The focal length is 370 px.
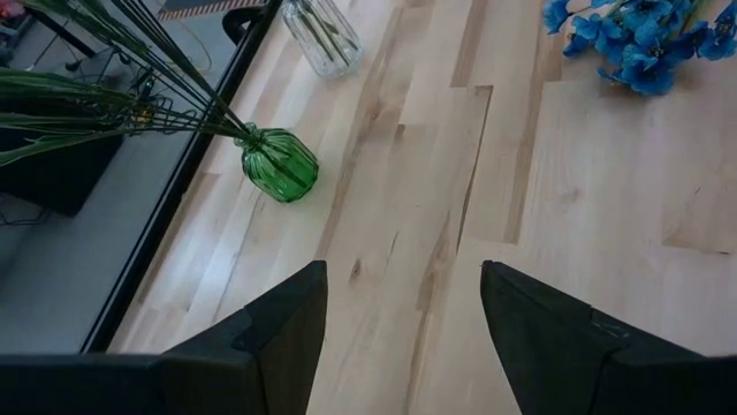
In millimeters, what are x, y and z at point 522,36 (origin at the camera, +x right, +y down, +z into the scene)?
(147, -170, 362)

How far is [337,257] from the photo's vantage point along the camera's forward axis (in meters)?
0.341

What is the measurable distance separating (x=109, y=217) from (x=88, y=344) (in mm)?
2051

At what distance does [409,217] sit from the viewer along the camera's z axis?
328 mm

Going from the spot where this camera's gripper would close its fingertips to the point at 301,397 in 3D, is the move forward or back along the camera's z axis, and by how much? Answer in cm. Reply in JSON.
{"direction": "back", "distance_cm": 2.9}

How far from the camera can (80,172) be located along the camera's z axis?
7.260 ft

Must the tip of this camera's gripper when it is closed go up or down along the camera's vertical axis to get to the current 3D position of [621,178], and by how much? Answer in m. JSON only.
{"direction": "up", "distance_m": 0.043}

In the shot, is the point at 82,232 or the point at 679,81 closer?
the point at 679,81

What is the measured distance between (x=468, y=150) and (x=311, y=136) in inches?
7.19

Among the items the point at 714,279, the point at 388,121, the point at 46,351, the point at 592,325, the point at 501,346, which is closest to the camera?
the point at 592,325

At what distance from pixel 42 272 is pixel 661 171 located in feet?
9.328

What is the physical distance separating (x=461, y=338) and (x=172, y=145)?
227.4 centimetres

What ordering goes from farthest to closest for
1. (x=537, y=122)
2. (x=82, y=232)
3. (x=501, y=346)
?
(x=82, y=232), (x=537, y=122), (x=501, y=346)

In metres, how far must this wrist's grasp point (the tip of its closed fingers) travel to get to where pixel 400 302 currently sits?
0.196

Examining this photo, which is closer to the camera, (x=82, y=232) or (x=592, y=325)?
(x=592, y=325)

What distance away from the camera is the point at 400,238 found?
322 millimetres

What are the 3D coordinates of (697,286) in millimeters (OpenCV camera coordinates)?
(198, 46, 225)

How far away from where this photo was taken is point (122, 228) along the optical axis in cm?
198.8

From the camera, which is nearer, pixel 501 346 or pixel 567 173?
pixel 501 346

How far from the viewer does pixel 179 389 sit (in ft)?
0.126

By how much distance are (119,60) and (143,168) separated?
1.330m

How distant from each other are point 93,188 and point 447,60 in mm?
2617

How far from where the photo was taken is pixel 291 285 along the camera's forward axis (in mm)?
88

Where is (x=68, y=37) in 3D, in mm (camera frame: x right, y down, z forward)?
(-2311, -1319, 2811)

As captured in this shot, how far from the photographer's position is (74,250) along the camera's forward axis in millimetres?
2085

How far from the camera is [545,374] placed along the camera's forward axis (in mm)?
74

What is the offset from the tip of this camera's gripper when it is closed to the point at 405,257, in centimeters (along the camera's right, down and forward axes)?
(1.8, 2.0, 20.3)
